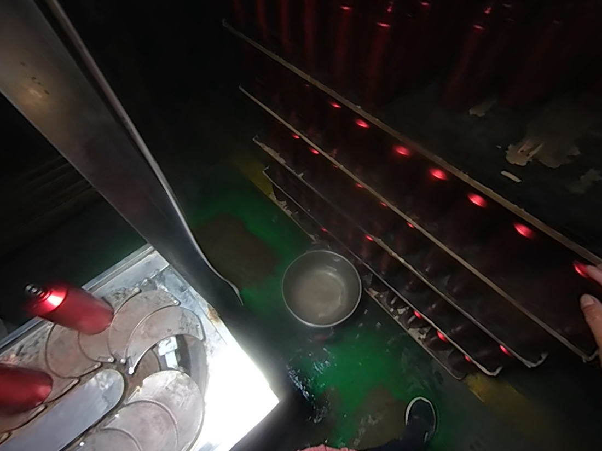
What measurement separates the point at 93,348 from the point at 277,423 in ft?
2.634

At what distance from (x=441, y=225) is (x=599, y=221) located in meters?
0.285

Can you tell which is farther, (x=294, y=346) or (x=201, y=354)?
(x=294, y=346)

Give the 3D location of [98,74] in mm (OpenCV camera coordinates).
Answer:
(-176, -132, 266)

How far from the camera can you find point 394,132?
2.099 ft

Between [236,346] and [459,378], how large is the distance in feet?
3.116

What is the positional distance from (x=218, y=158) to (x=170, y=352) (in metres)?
1.234

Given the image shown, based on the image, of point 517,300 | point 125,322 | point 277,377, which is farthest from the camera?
point 277,377

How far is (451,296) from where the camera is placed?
89.8cm

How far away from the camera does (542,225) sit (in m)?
0.494

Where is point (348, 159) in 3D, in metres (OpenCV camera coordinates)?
(0.136, -0.187, 0.864)

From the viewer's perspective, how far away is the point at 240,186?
5.861 ft

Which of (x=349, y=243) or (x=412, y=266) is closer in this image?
(x=412, y=266)

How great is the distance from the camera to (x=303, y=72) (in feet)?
2.451

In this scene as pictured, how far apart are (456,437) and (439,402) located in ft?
0.407

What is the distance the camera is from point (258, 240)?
1675 millimetres

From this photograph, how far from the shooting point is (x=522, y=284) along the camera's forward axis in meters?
0.640

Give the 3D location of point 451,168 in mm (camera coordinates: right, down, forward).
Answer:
(282, -107, 571)

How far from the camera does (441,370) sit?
1.309m

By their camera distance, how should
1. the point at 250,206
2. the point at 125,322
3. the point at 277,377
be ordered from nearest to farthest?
the point at 125,322
the point at 277,377
the point at 250,206

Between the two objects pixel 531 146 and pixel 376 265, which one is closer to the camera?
pixel 531 146

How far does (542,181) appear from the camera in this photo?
0.536 meters

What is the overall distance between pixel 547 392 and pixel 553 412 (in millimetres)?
62
